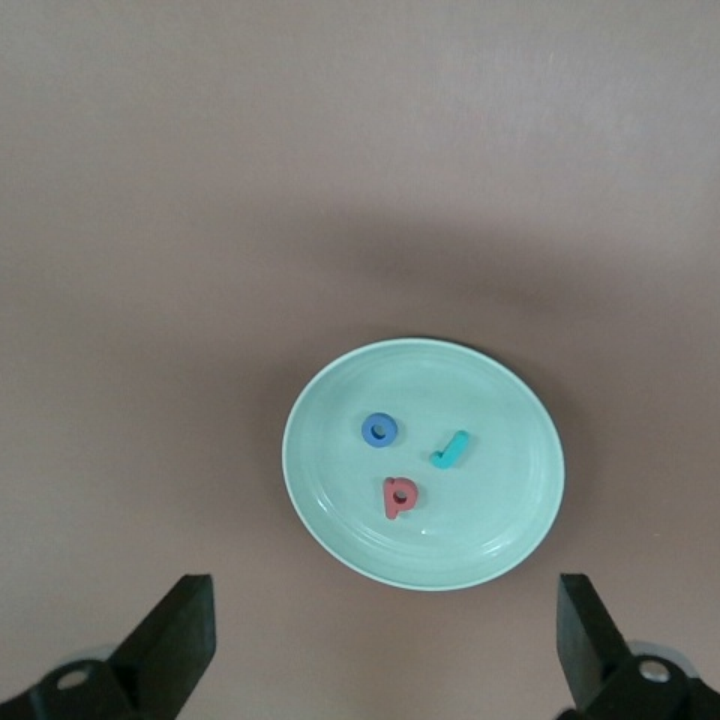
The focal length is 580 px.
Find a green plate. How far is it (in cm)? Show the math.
Location: (485, 510)
Edge pixels: (284, 465), (563, 465)
Size in pixels = 563 - 284 = 279 px
Real size: about 19.6 cm
Depth = focal length * real size / size in pixels = 580 * 19.6 / 279 = 40.7 cm
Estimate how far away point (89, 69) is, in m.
0.37
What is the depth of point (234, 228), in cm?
39.4
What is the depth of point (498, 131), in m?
0.35
